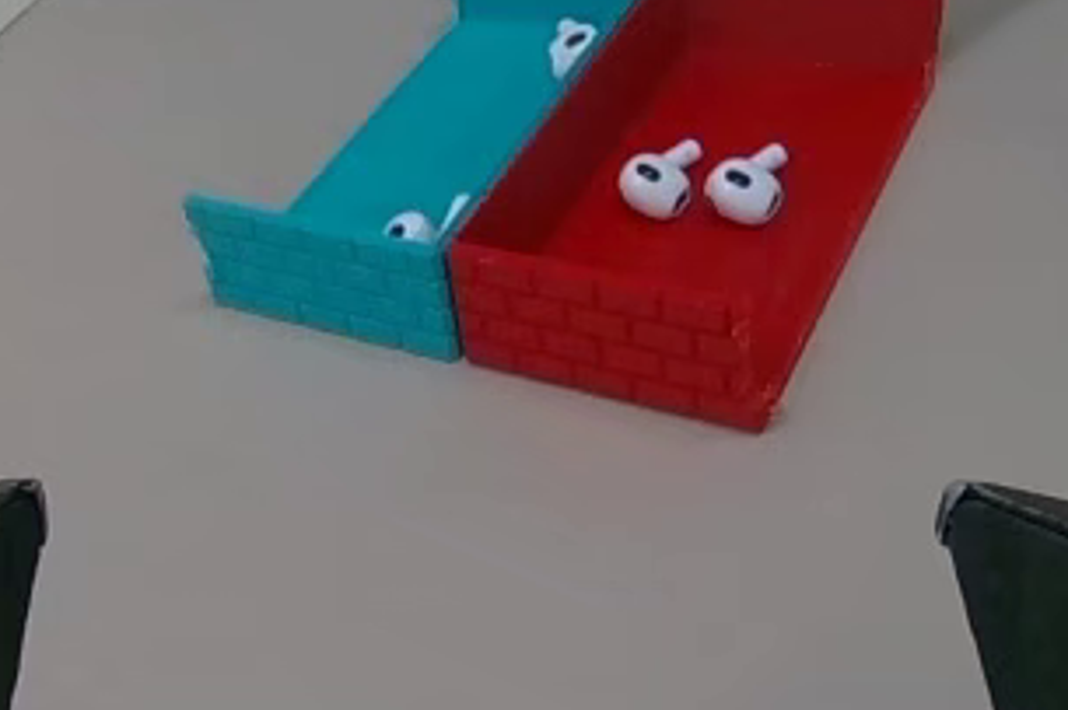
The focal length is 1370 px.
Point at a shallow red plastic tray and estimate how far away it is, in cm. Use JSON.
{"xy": [744, 50], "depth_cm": 38.5}
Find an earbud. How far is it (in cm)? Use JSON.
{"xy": [744, 194], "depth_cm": 32.3}
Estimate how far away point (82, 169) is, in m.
0.405
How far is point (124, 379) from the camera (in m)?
0.336
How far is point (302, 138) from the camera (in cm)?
39.3
